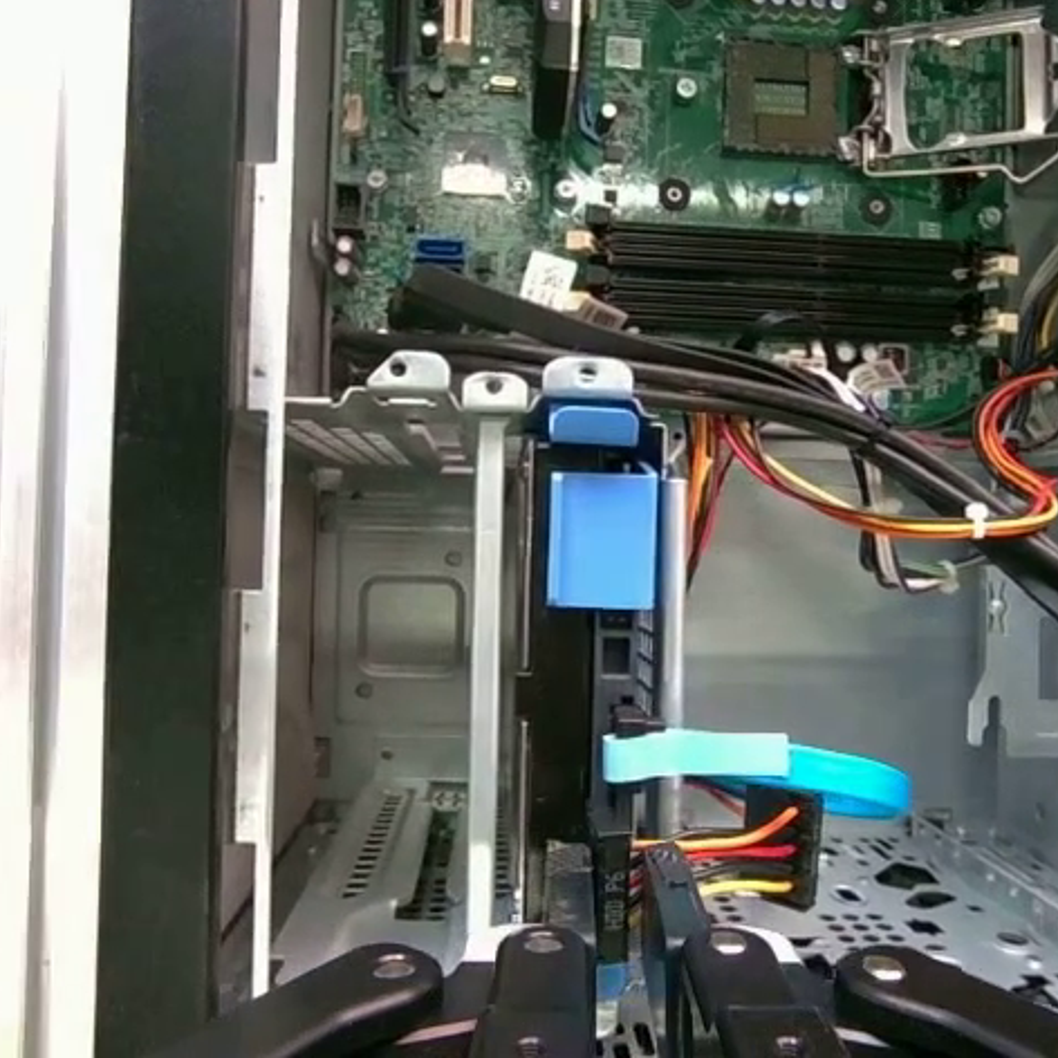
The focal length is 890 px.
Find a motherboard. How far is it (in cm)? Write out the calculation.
Pixel: (644, 133)
Opposite edges: (332, 201), (1005, 201)
Size in pixels = 1005 − 332 = 673 px
Real size ≈ 24.4 cm
Distance from the camera = focal length × real size / size in pixels = 890 × 24.4 / 673 = 32.3 cm
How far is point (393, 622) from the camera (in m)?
0.321
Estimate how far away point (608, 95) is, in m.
0.317
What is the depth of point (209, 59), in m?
0.151
